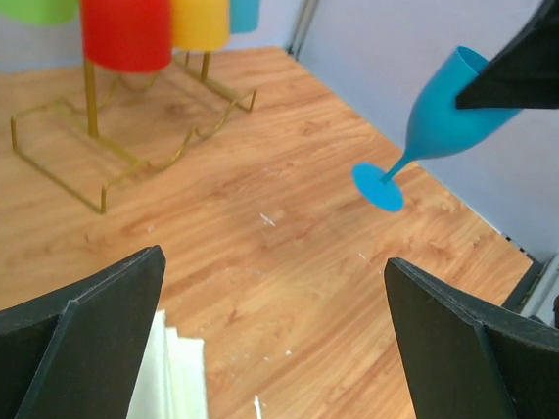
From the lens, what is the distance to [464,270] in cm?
58.8

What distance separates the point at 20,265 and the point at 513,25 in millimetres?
788

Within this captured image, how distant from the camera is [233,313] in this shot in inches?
16.57

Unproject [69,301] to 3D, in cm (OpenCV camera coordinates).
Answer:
(-5.0, 2.2, 9.0)

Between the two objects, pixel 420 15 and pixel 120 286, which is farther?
pixel 420 15

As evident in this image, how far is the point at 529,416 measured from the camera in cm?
6.5

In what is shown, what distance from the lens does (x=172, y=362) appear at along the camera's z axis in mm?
352

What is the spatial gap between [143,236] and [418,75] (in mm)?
623

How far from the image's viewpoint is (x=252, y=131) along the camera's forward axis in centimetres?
65.5

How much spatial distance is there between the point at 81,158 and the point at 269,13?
1.807ft

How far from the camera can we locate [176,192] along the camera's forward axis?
0.512 m

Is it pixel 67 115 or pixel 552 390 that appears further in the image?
pixel 67 115

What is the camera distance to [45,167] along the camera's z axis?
1.547ft

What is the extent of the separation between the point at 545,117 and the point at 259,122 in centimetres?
48.1

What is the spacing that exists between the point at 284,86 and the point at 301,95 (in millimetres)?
39

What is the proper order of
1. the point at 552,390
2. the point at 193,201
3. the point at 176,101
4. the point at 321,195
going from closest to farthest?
the point at 552,390 → the point at 193,201 → the point at 321,195 → the point at 176,101

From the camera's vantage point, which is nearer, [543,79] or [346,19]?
[543,79]

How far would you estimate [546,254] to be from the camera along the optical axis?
0.712 meters

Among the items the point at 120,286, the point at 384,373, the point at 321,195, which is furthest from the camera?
the point at 321,195

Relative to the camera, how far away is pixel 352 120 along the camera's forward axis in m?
0.787

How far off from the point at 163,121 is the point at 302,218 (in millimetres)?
267

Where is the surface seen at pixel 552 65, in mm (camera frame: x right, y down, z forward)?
(205, -108, 287)

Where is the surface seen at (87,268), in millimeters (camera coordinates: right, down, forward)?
(-205, 63, 403)
